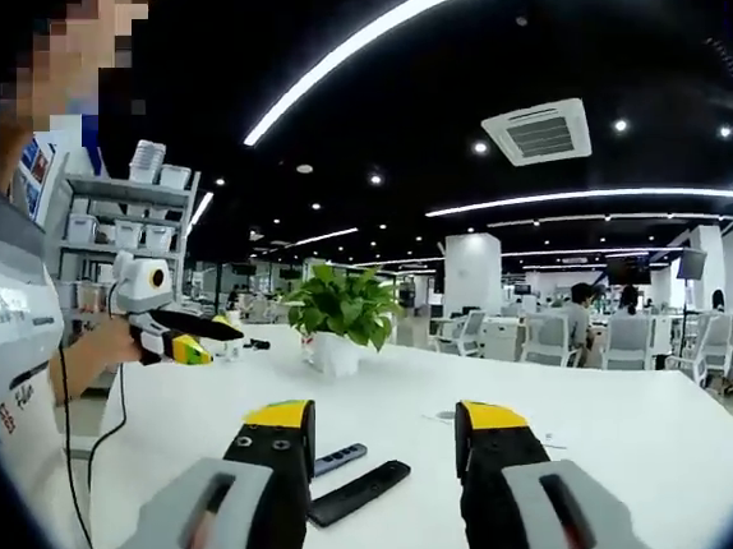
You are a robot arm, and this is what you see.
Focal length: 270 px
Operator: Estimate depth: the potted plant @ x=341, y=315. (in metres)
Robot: The potted plant @ x=341, y=315 lies at roughly 0.720 metres from the camera.
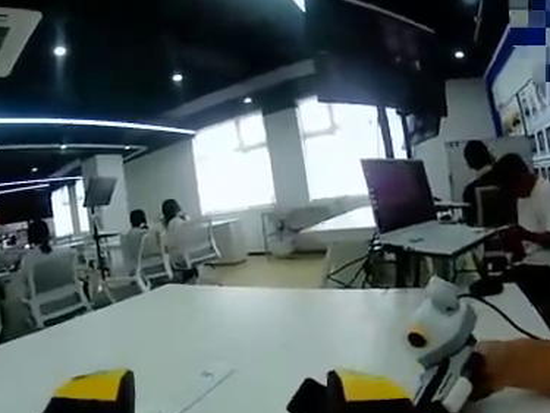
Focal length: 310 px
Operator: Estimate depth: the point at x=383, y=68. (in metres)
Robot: The point at x=383, y=68 lies at roughly 0.861 metres from the camera.
